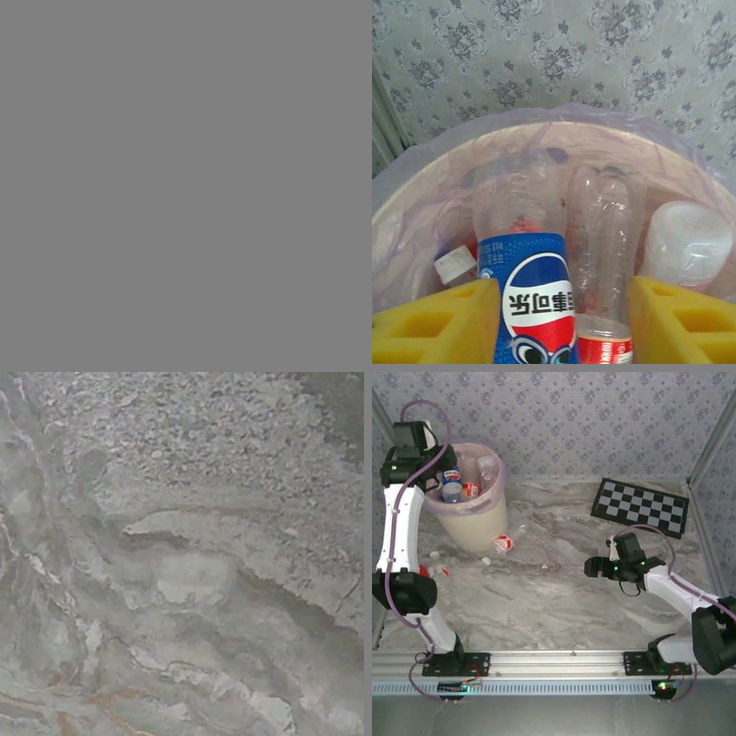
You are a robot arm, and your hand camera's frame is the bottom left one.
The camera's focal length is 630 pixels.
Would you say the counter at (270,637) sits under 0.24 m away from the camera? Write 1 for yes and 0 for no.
1
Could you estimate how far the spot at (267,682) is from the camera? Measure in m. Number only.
0.161
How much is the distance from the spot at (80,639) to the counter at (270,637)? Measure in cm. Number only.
6.2
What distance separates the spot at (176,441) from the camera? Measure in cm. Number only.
18.4
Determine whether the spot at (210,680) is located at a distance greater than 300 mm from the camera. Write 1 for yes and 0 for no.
0
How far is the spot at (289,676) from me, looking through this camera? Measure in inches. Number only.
6.2
